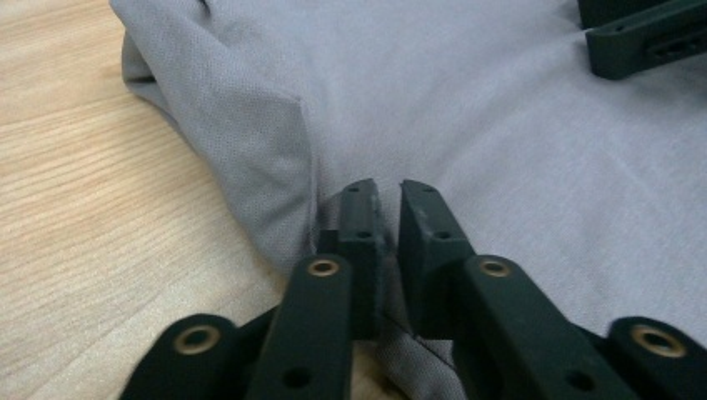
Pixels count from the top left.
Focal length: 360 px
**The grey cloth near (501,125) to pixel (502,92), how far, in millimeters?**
21

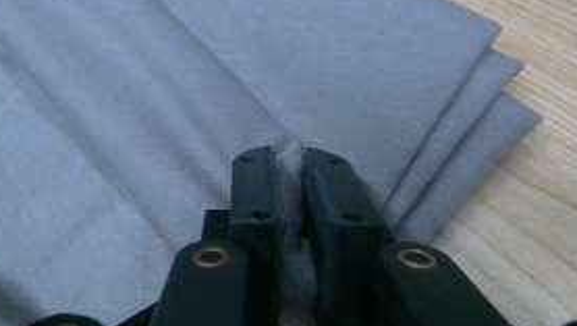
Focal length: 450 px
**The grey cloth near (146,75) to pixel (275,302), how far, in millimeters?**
71

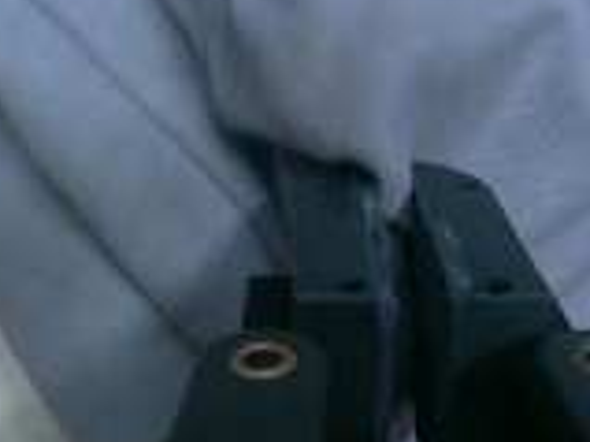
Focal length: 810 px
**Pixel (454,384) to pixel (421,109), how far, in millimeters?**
41

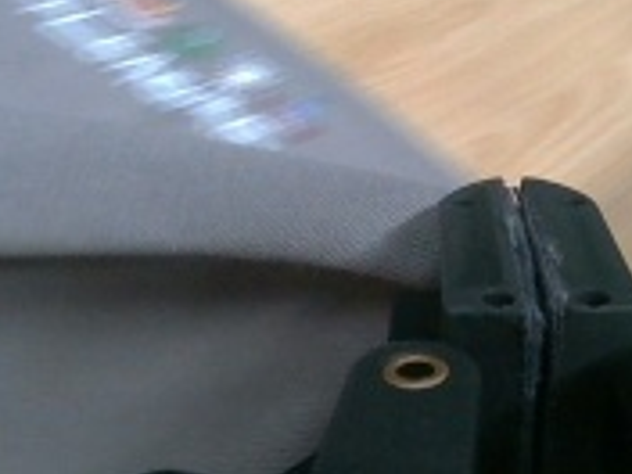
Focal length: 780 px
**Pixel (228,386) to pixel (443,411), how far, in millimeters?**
136

